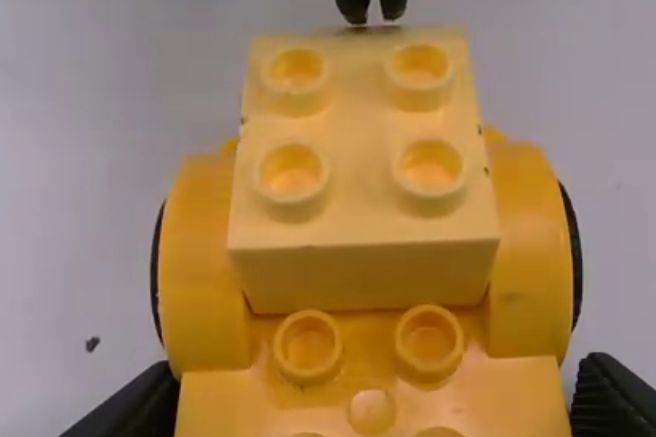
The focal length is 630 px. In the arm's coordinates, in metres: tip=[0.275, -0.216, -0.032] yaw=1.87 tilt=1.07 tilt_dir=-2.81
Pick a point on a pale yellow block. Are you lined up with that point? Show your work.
Pale yellow block: pixel (364, 152)
Spot straight below the gripper: (383, 393)
Offset right in the picture ≈ 0.000 m
Offset up in the picture ≈ 0.022 m
Picture right, in the arm's axes = (cos(yaw), sin(yaw)) = (cos(1.87), sin(1.87)) = (-0.295, 0.956)
Picture up, in the arm's axes = (-sin(yaw), cos(yaw)) = (-0.956, -0.295)
Move = offset right * picture right + offset up * picture up = 0.000 * (-0.295, 0.956) + 0.022 * (-0.956, -0.295) = (-0.021, -0.006) m
New position = tip + move = (0.275, -0.216) + (-0.021, -0.006) = (0.254, -0.222) m
Distance to move = sqrt((-0.021)^2 + (-0.006)^2) = 0.022 m
Lined up (within 0.02 m)? 0.022 >= 0.02, so no
